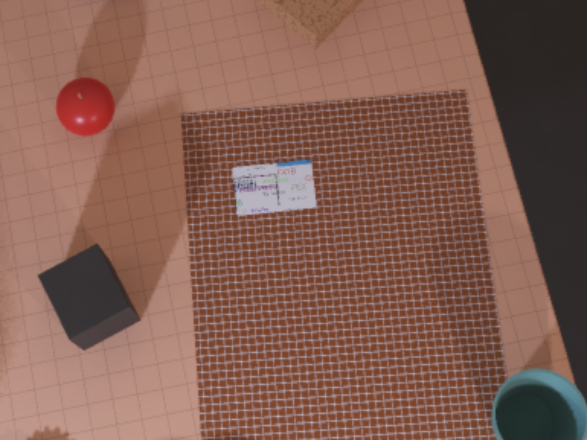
Prompt: Distance of the cup at pixel (540,417) relative to the box at pixel (89,297)? A rough figure will do.
Response: 46 centimeters.

Prompt: how far away is the point at (529,424) from the card at pixel (273,188)
A rough figure will do.
Response: 35 centimeters.

Prompt: Let me know the depth of the box at pixel (89,297). A rough figure will do.
Response: 111 centimeters.

Prompt: From the camera, how far is the card at pixel (273,188)? A rough figure will do.
Response: 123 centimeters.

Prompt: What's the camera depth reading for the cup at pixel (540,417)? A rough figure will do.
Response: 117 centimeters.

